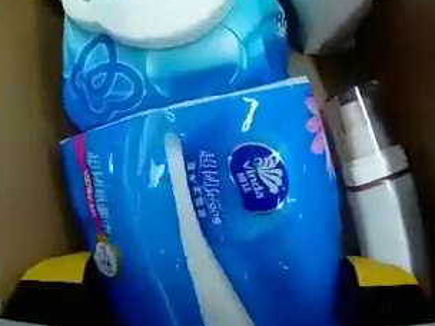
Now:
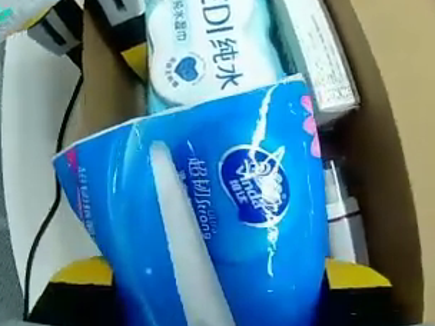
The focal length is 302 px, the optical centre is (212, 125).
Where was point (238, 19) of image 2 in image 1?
out of view
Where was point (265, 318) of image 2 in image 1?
moved
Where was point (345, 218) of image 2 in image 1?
[386, 180]
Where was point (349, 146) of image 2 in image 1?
[383, 64]
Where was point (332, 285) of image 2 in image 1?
on the gripper
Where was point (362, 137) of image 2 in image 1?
[402, 40]
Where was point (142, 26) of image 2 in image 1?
out of view
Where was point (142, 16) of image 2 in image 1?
out of view
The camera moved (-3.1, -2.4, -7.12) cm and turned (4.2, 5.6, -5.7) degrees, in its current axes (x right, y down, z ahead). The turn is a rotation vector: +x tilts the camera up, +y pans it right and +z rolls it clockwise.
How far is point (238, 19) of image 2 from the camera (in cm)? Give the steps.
Same point in image 1: out of view, so can't triangulate
Estimated depth ≈ 18.0 cm
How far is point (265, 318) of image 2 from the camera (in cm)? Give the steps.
Same point in image 1: it moved, so can't triangulate
Estimated depth ≈ 7.3 cm
